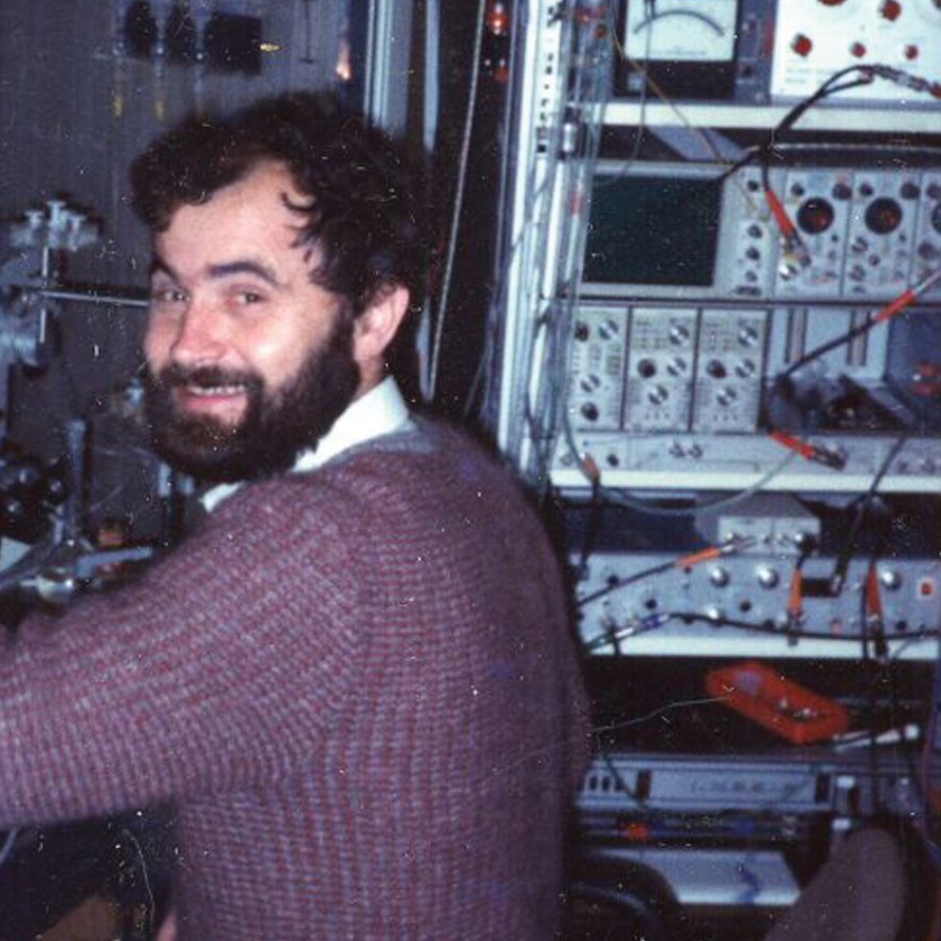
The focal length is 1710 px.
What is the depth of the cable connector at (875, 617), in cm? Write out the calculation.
Edges: (870, 566), (879, 659)
Real span ≈ 13.2 cm
Span in the image = √((879 − 870)² + (659 − 566)²) = 93 px
Distance from the camera = focal length × real span / span in the image = 1710 × 13.2 / 93 = 242.7 cm
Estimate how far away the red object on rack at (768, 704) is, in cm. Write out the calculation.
Edges: (709, 670), (840, 738)
Real span ≈ 21.3 cm
Span in the image = √((840 − 709)² + (738 − 670)²) = 148 px
Distance from the camera = focal length × real span / span in the image = 1710 × 21.3 / 148 = 246.1 cm
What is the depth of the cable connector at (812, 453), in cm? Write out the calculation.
Edges: (769, 435), (846, 462)
Real span ≈ 11.1 cm
Span in the image = √((846 − 769)² + (462 − 435)²) = 82 px
Distance from the camera = focal length × real span / span in the image = 1710 × 11.1 / 82 = 231.5 cm
